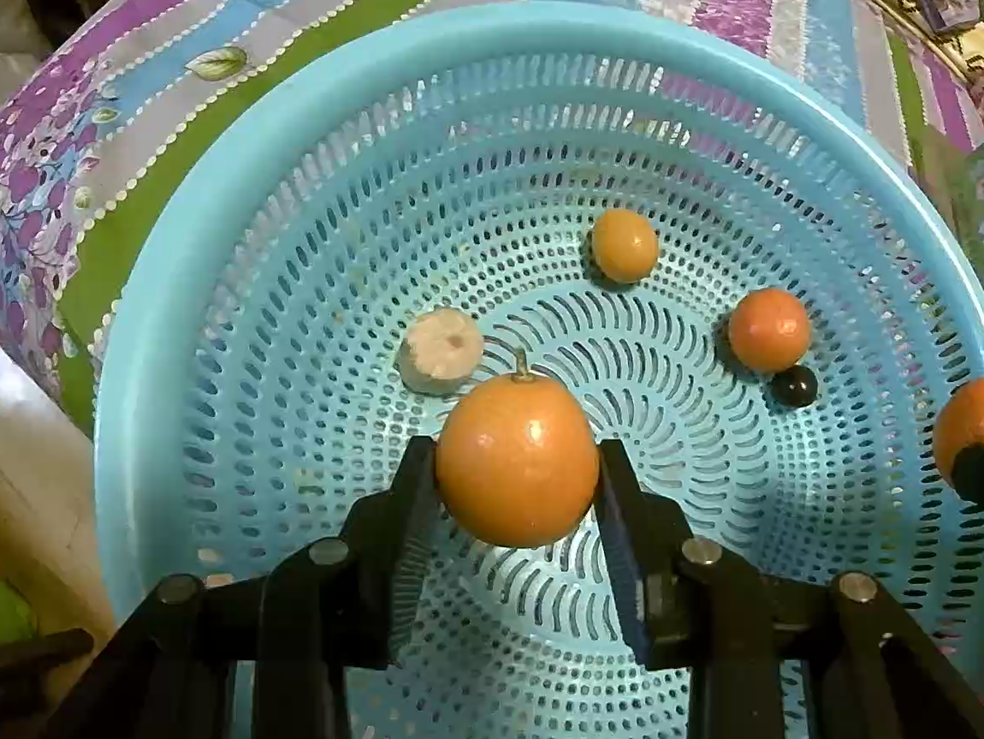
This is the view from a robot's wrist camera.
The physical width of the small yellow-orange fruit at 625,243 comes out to 0.035m.
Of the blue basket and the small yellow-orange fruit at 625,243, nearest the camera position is the blue basket.
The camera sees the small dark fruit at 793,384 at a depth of 0.250m.
